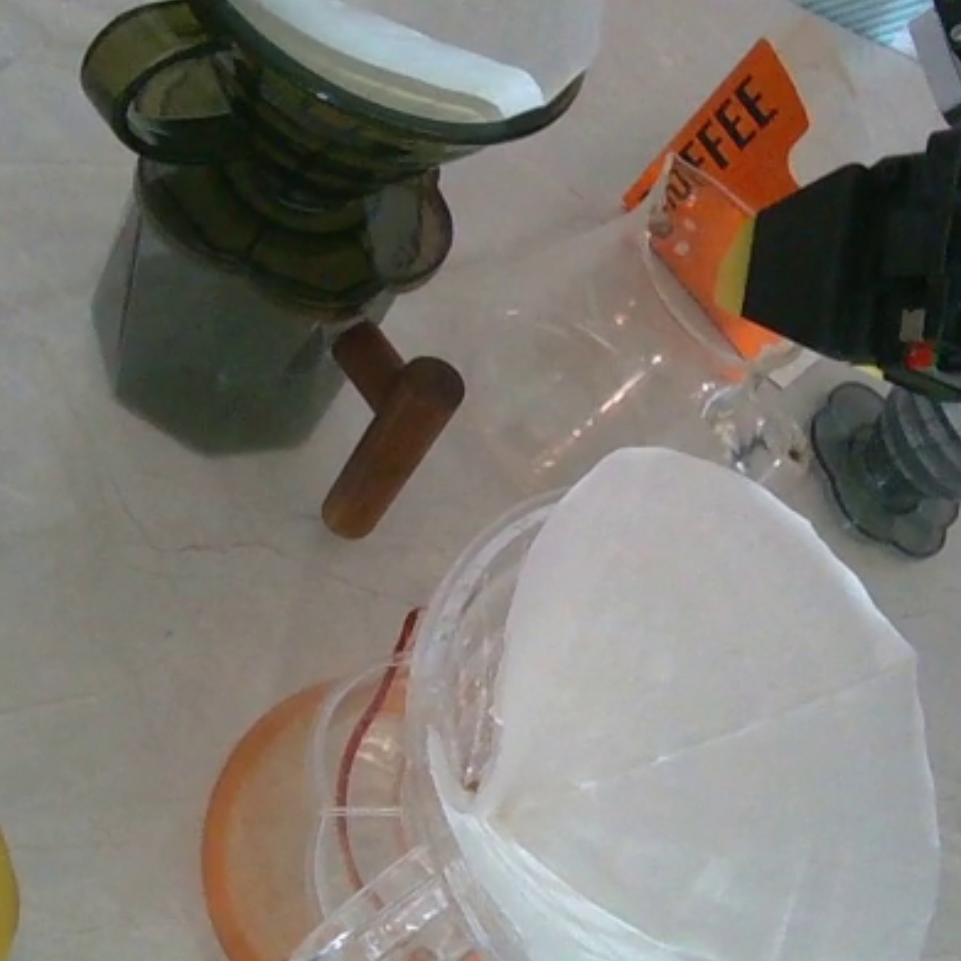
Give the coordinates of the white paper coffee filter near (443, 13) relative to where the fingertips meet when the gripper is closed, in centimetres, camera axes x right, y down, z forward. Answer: (-1.1, -15.2, 13.6)
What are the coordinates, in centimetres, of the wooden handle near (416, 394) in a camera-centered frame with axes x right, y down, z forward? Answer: (-2.0, -3.1, 27.5)
